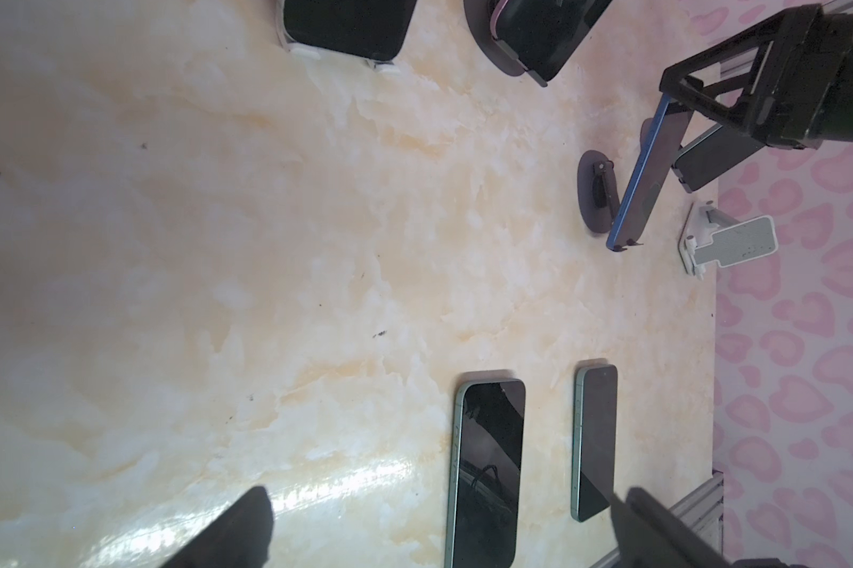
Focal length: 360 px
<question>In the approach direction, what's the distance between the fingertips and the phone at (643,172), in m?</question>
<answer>The phone at (643,172) is 0.290 m ahead.</answer>
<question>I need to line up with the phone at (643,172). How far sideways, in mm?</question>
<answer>194 mm to the right.</answer>
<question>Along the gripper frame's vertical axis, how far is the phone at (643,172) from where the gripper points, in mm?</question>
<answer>Move 40 mm up.</answer>
